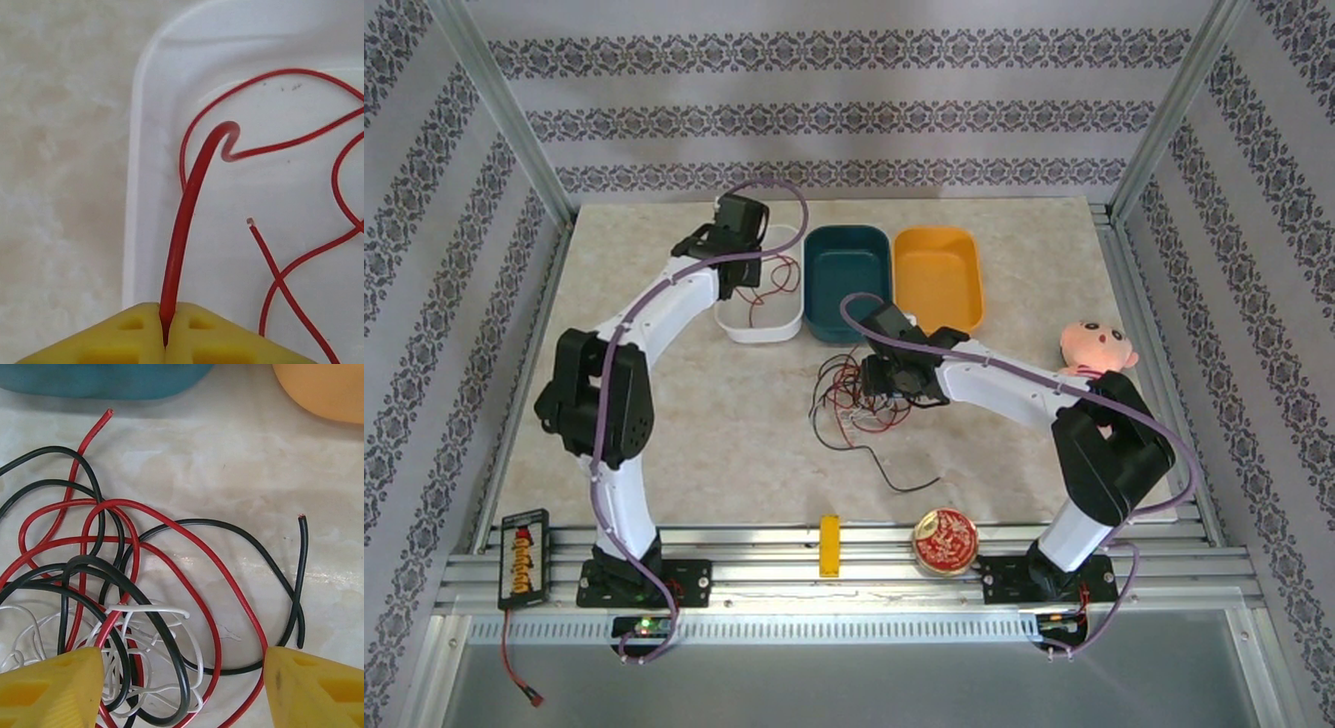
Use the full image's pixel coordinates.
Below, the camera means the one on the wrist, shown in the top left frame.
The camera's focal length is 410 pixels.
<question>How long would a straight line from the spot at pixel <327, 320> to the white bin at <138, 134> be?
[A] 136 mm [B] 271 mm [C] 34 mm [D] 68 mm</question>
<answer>A</answer>
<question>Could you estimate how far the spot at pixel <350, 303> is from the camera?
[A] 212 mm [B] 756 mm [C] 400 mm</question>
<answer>A</answer>
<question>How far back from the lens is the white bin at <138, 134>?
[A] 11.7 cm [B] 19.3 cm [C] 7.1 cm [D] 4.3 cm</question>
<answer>B</answer>
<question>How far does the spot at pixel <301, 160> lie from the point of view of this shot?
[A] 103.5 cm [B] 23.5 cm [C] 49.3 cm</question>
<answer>B</answer>
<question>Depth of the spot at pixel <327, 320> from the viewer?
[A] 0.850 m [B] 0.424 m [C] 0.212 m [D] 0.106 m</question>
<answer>C</answer>
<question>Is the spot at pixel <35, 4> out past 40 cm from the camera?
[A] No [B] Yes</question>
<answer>A</answer>
